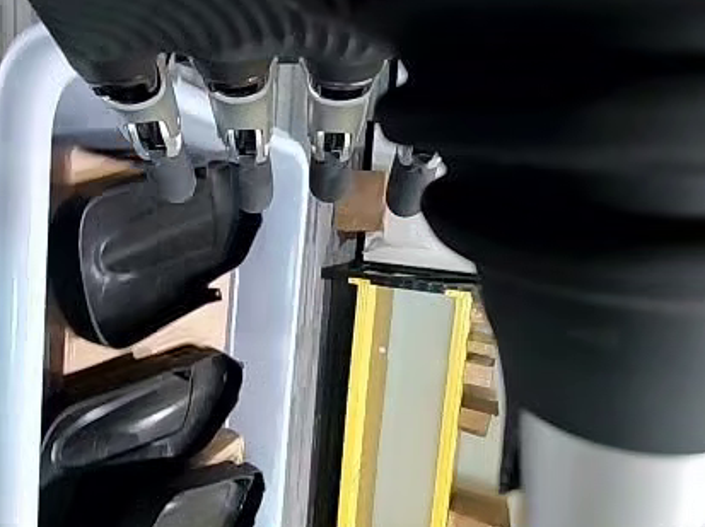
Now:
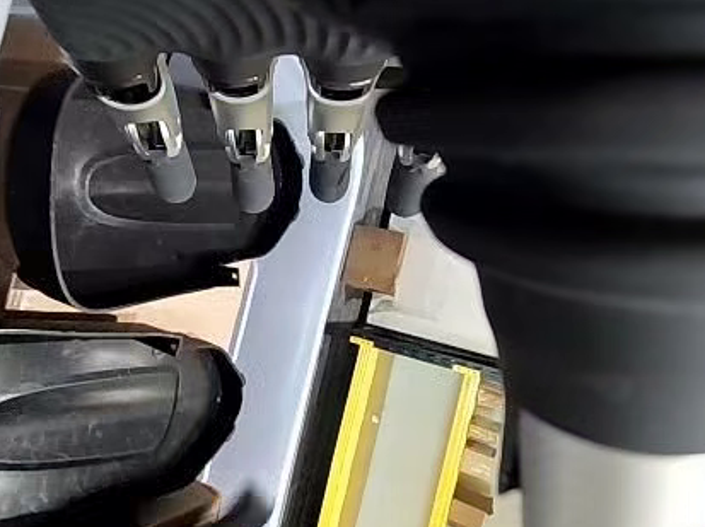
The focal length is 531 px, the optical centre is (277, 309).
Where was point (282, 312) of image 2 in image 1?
[271, 299]
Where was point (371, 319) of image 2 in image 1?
[367, 257]
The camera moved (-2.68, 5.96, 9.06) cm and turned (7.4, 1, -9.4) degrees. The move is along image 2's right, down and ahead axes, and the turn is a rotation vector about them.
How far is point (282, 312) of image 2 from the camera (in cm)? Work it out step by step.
In image 1: (271, 299)
Lens distortion: small
Without the rotation = (271, 299) rotated by (-7.4, -1, 9.4) degrees = (258, 366)
Parallax in y = 366 - 312 = 54 px
Pixels from centre = 366 - 309 = 57 px
Depth = (focal length * move down - pixels from centre * move ahead) / parallax = (531 * 5.96 - 57 * 9.06) / 54 = (3164.76 - 516.42) / 54 = 2648.34 / 54 = 49.0 cm
